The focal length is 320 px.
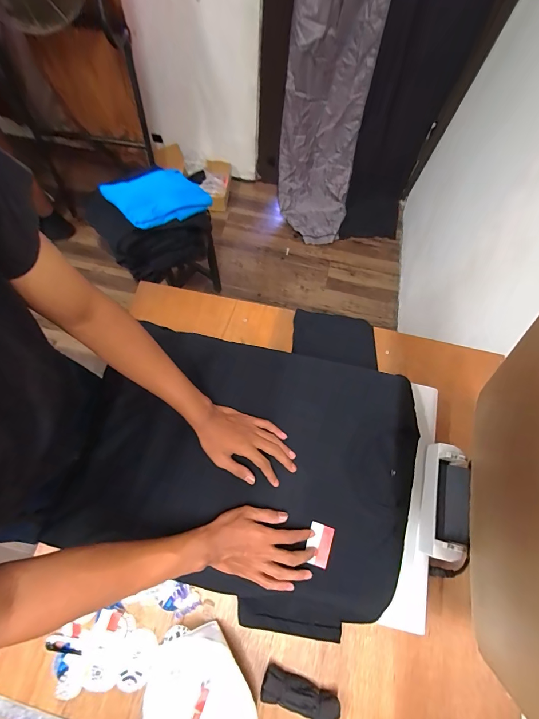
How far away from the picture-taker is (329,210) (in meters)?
1.915

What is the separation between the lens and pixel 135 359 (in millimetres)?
468

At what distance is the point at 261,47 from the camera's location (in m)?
1.449

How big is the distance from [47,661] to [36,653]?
0.083 ft

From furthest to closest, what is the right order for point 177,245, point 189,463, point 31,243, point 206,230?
point 206,230
point 177,245
point 189,463
point 31,243

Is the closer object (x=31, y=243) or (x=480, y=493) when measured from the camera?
(x=31, y=243)

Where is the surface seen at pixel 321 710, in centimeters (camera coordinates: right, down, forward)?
(8.3, 56.4, 48.9)

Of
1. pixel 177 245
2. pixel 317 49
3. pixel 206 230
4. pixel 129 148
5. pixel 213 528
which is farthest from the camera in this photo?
pixel 129 148

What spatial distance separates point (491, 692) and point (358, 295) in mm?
1549

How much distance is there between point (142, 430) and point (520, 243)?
1531 millimetres

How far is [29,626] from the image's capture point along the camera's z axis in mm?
301

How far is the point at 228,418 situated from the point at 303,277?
1395mm

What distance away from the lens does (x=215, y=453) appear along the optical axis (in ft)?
1.741

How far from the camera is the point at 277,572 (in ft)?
1.538

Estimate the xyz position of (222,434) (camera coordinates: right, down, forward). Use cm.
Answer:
(-7.8, 12.5, 52.6)

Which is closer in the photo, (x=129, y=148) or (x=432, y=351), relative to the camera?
(x=432, y=351)

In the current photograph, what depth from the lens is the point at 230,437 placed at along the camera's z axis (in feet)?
1.721

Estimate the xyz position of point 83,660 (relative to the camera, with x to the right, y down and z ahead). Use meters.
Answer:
(-0.320, 0.521, 0.516)

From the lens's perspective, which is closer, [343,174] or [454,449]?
[454,449]

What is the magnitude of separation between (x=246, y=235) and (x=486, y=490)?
1.732 metres

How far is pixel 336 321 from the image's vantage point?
0.810 metres

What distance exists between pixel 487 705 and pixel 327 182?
6.880ft

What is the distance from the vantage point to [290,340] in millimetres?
765
